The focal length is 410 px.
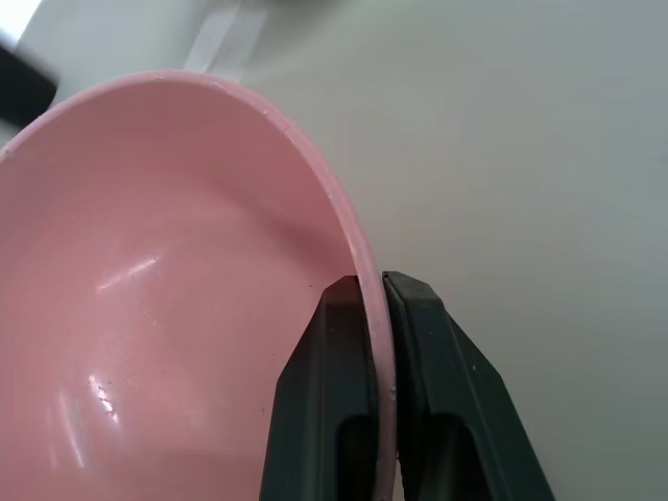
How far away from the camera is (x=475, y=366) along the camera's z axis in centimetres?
6.3

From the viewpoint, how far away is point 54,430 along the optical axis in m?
0.14

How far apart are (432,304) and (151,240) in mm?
108

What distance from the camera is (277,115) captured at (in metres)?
0.08

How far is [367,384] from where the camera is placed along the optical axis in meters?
0.06

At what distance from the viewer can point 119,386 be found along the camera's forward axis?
0.466 ft

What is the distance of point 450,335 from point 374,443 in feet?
0.07

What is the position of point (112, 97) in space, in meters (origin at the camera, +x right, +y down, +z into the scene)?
(-0.054, -0.038, 0.101)

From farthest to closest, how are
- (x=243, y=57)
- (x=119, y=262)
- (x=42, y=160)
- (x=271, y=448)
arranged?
1. (x=243, y=57)
2. (x=119, y=262)
3. (x=42, y=160)
4. (x=271, y=448)

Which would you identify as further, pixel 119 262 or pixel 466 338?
pixel 119 262

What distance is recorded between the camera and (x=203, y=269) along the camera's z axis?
137mm

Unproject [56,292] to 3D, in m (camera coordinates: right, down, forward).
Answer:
(-0.098, 0.015, 0.145)

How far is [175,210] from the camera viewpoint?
0.13m

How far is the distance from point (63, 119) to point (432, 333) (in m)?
0.11

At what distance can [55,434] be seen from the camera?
141 mm

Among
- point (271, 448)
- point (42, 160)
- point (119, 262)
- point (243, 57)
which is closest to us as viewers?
point (271, 448)

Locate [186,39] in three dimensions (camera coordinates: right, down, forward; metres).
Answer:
(-0.108, -0.158, 0.304)

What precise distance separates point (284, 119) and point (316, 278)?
0.164ft

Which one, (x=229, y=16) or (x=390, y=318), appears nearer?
(x=390, y=318)

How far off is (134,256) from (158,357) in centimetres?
3.6

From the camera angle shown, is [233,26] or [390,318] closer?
[390,318]

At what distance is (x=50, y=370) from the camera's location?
5.73 inches

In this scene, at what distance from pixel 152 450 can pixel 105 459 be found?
18 millimetres
